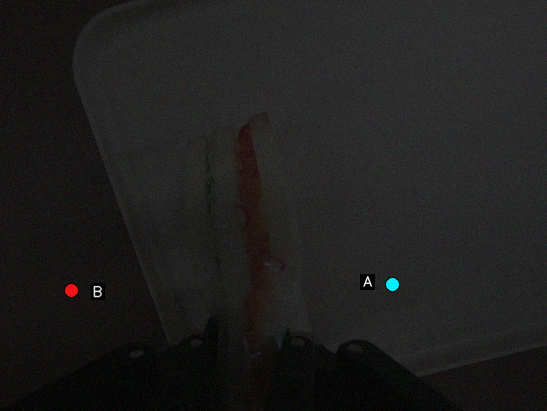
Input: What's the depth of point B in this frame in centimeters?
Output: Around 22.3 centimetres.
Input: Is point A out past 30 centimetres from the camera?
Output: no
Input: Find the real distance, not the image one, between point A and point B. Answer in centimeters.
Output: Straight line: 21.5 centimetres.
